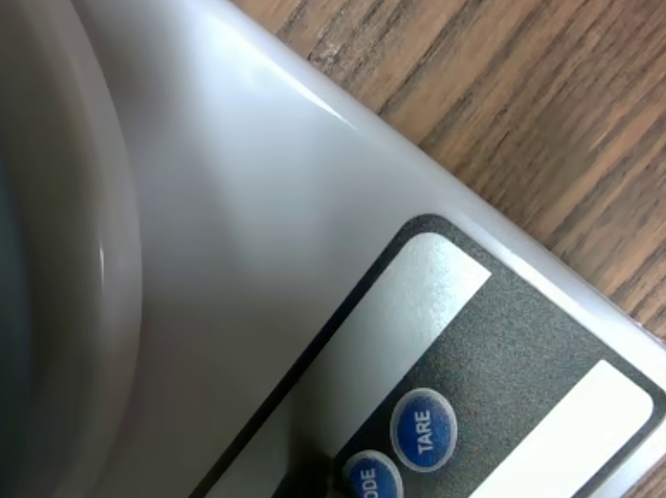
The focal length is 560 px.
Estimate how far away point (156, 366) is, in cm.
9.0
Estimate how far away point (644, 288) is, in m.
0.103
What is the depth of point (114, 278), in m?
0.080
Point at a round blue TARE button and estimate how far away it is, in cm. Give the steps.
Pixel: (423, 419)
Edge pixels: (392, 429), (456, 429)
Size in the image = 456 - 392 = 64 px
True size ≈ 1.1 cm
Distance = focal length * true size / size in the image = 560 * 1.1 / 64 = 9.6 cm
